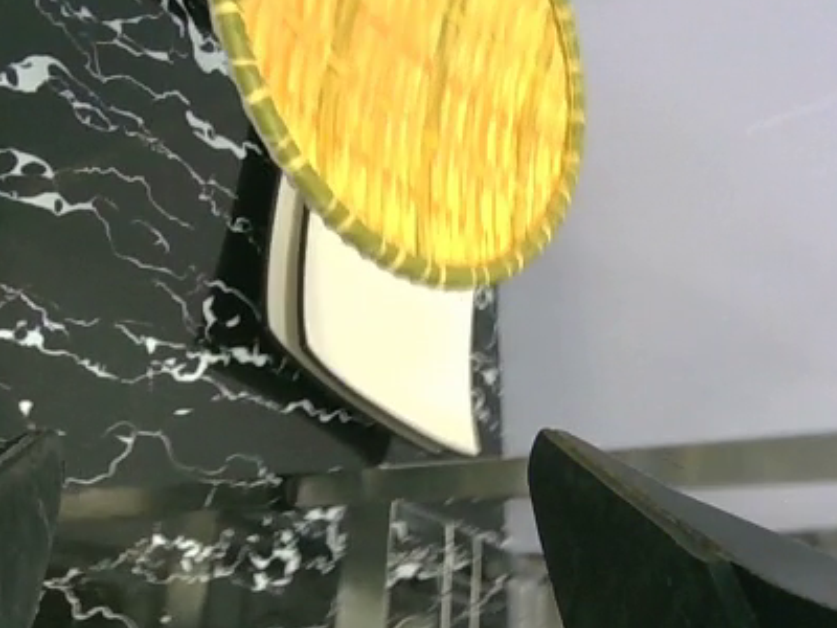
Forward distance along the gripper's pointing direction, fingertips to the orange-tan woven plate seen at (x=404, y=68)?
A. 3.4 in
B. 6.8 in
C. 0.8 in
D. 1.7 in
B. 6.8 in
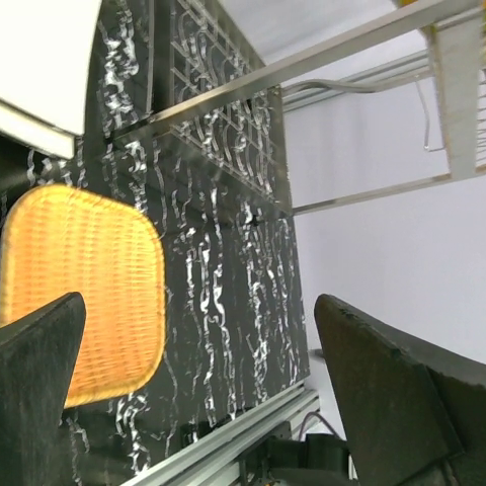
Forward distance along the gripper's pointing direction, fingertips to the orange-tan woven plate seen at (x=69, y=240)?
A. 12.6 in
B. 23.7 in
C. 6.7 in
C. 6.7 in
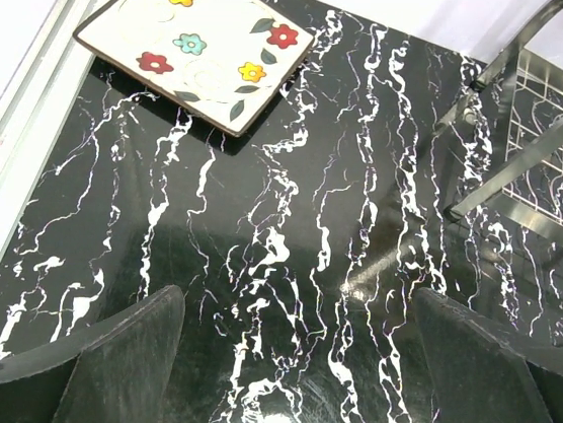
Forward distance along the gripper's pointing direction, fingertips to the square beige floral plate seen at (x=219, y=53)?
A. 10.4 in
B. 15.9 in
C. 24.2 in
B. 15.9 in
